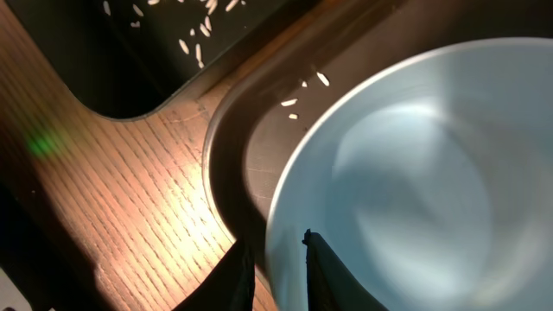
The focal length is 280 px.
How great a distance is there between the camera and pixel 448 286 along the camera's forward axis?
121 mm

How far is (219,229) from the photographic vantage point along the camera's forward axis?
5.64 inches

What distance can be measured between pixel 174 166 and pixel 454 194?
0.129 metres

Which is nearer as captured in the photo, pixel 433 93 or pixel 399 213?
pixel 433 93

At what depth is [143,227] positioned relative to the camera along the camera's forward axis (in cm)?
15.1

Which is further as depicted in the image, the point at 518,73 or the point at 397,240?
the point at 397,240

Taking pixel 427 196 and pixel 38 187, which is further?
pixel 38 187

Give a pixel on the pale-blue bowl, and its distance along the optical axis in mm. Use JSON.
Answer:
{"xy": [415, 190], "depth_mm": 118}

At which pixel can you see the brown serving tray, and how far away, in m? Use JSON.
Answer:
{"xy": [257, 149], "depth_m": 0.131}

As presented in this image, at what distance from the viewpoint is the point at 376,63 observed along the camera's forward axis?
0.385 ft

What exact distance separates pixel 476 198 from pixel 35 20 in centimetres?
18.6

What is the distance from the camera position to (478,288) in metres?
0.118

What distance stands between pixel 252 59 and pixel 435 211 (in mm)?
103

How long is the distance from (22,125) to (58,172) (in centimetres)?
3.2

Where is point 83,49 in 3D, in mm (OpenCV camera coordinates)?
(-80, -44, 117)

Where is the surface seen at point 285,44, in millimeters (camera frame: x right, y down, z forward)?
(5, -43, 110)

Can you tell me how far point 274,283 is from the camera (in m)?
0.091

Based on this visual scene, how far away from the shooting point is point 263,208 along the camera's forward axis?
0.135m

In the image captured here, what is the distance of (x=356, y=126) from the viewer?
0.111m
